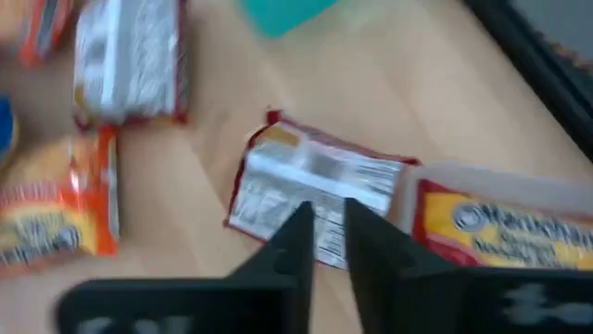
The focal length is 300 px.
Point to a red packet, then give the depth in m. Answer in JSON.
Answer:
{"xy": [501, 223], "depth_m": 0.223}

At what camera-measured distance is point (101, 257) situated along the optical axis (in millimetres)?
284

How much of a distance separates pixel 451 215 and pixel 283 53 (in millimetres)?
209

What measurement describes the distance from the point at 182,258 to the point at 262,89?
17.5 centimetres

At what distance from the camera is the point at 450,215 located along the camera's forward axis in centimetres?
23.1

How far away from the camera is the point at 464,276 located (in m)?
0.038

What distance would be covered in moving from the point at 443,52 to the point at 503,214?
15.2cm

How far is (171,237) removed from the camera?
11.02 inches

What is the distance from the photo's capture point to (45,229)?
0.249m

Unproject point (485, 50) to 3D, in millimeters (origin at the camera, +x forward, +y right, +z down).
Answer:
(271, 171, -106)

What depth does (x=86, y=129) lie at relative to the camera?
297mm

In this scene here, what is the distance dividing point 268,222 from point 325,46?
0.572ft

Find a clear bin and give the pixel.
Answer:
(464,174)

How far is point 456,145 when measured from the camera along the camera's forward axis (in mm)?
261

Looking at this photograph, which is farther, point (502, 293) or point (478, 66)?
point (478, 66)

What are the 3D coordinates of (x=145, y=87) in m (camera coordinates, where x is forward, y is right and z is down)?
(0.269, -0.136, -0.071)

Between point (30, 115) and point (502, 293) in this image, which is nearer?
point (502, 293)

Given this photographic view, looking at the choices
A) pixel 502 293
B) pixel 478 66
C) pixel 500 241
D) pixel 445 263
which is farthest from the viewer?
pixel 478 66

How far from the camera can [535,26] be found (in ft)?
0.857
